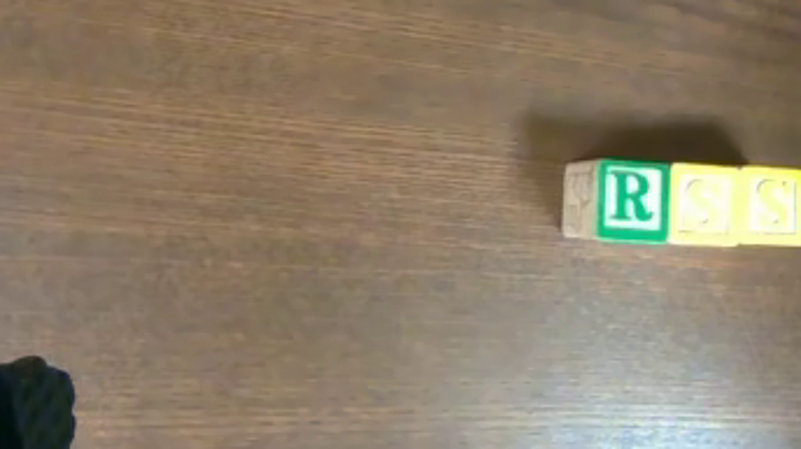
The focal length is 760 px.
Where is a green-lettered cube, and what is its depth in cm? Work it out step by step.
Pixel: (615, 189)
Edge pixels: (564, 202), (669, 202)
Span in pixels = 669 - 564 = 105 px
Physical span ≈ 4.0 cm
Depth = focal length · physical span / span in pixels = 760 · 4.0 / 105 = 29.0 cm
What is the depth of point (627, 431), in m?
0.307
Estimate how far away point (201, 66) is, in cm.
27.8
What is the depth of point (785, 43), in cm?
34.3
